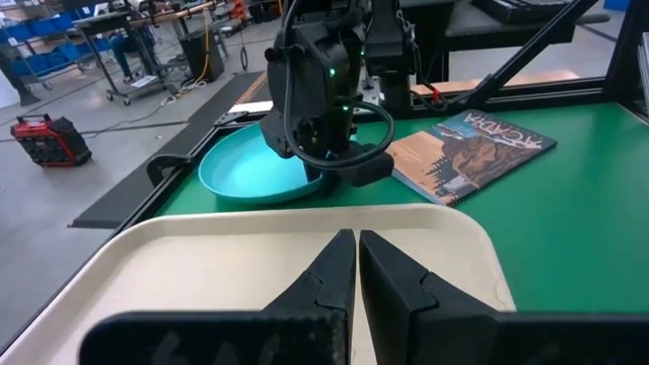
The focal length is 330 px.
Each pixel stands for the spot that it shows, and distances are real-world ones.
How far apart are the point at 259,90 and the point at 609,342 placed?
140.77 inches

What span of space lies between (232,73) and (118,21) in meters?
1.297

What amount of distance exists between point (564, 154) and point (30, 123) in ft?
12.027

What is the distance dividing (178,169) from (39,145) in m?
3.092

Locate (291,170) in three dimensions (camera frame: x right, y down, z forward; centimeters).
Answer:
(-5.8, -2.4, 53.3)

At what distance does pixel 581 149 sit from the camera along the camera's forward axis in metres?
0.455

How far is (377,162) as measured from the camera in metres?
0.361

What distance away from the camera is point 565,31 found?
51.1 centimetres

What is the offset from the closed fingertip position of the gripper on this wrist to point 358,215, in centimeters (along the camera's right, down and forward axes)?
(2.6, 1.6, 27.8)

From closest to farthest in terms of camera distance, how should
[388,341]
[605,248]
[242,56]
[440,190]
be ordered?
1. [388,341]
2. [605,248]
3. [440,190]
4. [242,56]

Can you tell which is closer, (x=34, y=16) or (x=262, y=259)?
(x=262, y=259)

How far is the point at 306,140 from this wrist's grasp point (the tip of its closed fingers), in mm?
260

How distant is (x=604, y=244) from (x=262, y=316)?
407mm

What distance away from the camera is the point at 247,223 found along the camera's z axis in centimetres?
41.9

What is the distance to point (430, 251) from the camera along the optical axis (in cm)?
34.8

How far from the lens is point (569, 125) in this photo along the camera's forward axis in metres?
0.508

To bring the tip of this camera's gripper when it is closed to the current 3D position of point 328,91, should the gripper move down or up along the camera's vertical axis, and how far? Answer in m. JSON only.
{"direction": "up", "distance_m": 0.104}

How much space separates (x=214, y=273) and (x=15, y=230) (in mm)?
2589

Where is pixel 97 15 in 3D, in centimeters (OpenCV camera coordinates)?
(-248.7, -184.3, 351.4)

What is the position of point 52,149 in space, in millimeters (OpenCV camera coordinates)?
(-2325, -306, 2740)

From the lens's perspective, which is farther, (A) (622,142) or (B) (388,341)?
(A) (622,142)

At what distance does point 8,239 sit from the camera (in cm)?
204.6

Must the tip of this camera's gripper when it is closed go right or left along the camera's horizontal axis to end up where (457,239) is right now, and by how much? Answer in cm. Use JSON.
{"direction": "right", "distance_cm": 13.0}

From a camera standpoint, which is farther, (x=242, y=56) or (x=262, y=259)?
(x=242, y=56)

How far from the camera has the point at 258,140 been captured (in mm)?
638

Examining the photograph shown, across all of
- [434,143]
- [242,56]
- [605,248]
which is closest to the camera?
[605,248]

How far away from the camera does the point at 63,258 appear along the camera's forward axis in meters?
1.801
